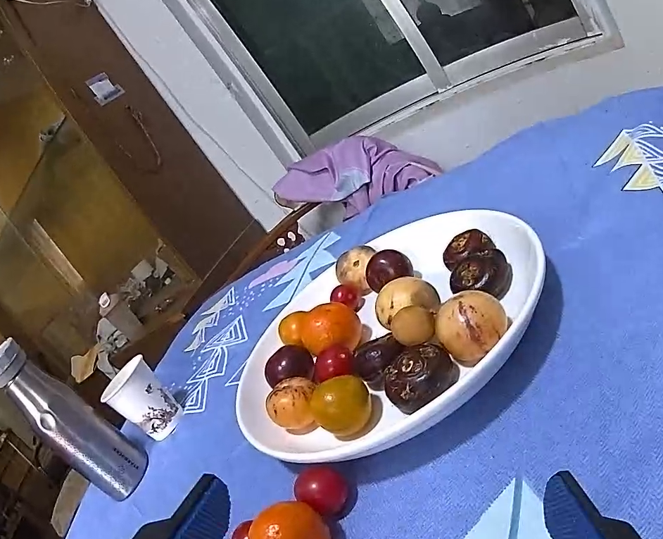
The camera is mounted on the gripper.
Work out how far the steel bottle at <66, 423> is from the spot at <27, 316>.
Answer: 178 centimeters
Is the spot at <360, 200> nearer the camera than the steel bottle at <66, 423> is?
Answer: No
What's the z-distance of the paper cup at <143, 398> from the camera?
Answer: 44 centimeters
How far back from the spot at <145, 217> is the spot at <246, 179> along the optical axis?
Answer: 35 centimeters
